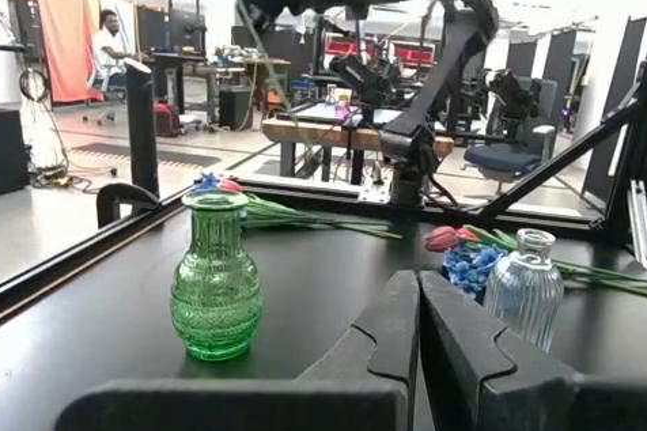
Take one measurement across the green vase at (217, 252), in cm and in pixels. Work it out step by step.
Physical size ~ 13.8 cm
Opposite edges: (217, 191), (217, 359)
Apparent size = 359 - 191 = 168 px
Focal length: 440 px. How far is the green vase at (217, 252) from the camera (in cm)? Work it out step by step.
Distance = focal length * physical size / apparent size = 440 * 13.8 / 168 = 36.1 cm
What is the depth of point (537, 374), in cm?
6.0
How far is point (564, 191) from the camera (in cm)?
447.4
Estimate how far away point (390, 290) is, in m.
0.09
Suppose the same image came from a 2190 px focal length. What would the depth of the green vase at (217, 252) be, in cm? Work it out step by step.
Distance = focal length * physical size / apparent size = 2190 * 13.8 / 168 = 179.9 cm
